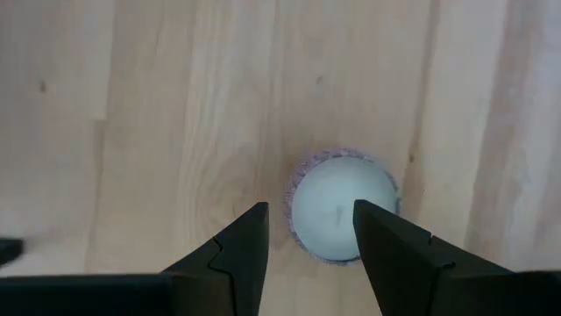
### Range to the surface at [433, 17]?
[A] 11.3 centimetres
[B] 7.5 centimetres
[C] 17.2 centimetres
C

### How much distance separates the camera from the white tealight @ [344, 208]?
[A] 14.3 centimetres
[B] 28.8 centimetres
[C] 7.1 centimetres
A

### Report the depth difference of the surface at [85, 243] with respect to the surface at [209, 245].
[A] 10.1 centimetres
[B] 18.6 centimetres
A

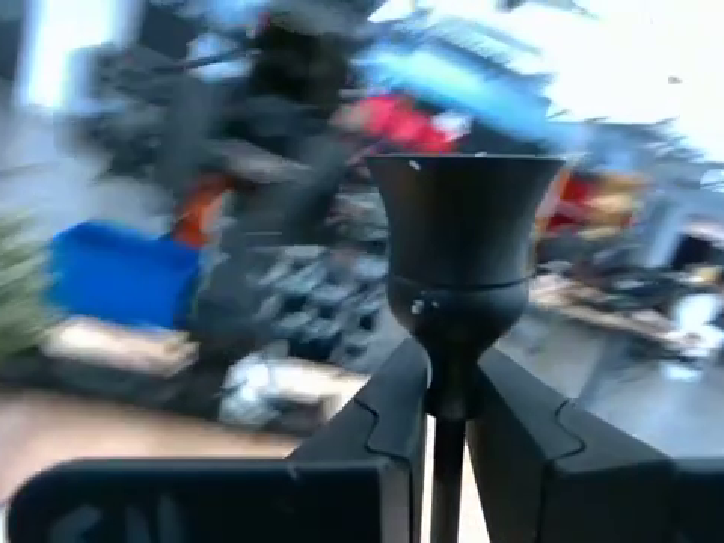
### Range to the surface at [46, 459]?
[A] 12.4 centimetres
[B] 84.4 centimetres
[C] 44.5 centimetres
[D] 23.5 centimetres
C

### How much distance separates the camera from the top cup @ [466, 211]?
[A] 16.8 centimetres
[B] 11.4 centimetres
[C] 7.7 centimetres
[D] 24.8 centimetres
C

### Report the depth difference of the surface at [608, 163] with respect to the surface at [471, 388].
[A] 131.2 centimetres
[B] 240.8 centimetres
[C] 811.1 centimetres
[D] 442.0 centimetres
D

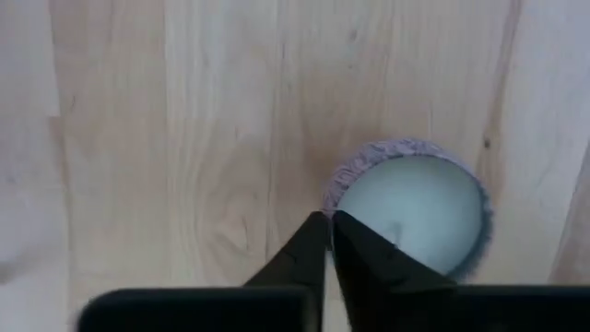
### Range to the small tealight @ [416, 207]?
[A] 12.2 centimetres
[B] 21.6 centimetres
A

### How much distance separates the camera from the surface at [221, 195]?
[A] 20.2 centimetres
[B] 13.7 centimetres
B

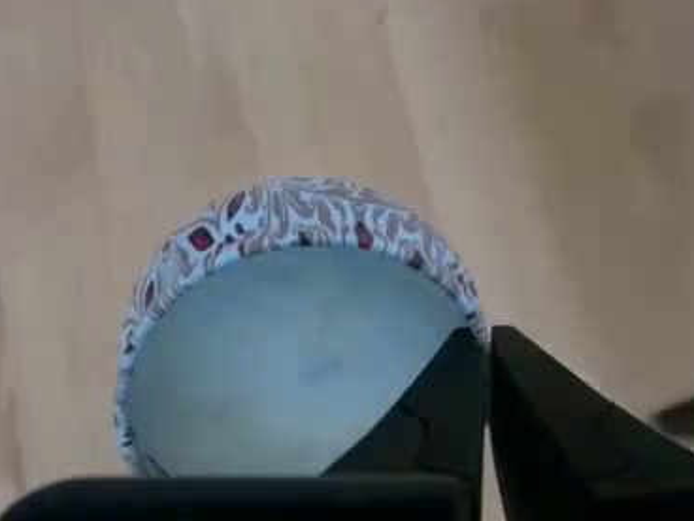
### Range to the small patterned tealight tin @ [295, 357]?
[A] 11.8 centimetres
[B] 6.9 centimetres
A

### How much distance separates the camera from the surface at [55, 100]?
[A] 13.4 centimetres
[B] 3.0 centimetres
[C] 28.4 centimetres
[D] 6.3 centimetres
C

